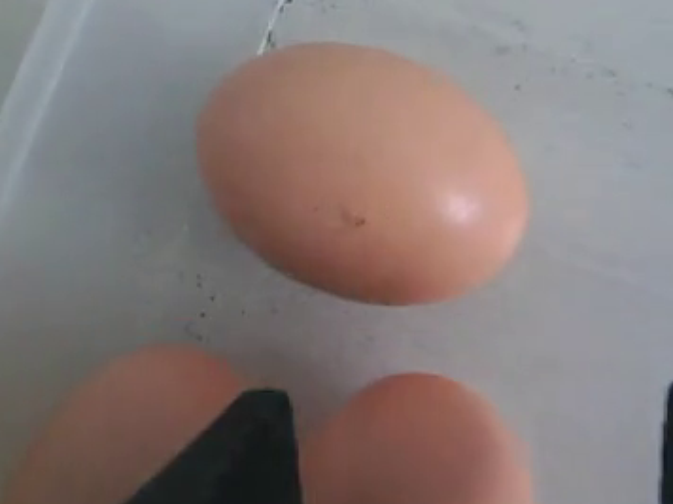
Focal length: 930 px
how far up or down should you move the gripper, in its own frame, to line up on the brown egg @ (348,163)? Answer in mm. up: 26
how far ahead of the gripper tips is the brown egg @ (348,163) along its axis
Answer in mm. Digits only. 39
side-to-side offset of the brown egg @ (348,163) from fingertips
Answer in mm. left: 20
